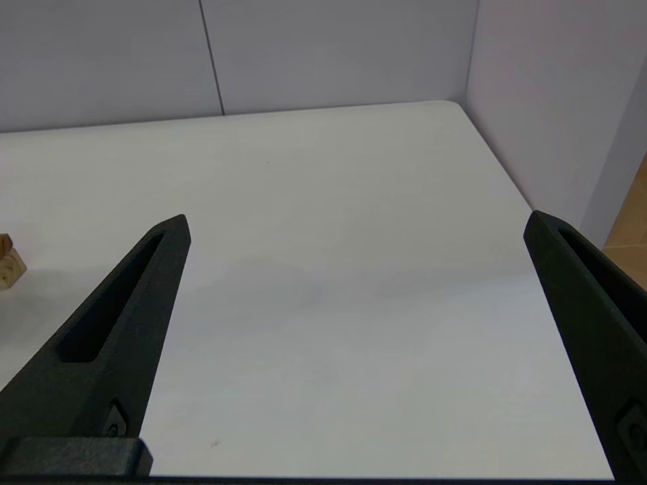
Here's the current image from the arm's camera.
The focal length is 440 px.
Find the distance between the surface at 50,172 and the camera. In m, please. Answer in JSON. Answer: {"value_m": 0.588}
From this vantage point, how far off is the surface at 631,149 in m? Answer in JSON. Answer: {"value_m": 0.317}
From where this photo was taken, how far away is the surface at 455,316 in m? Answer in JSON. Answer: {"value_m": 0.342}
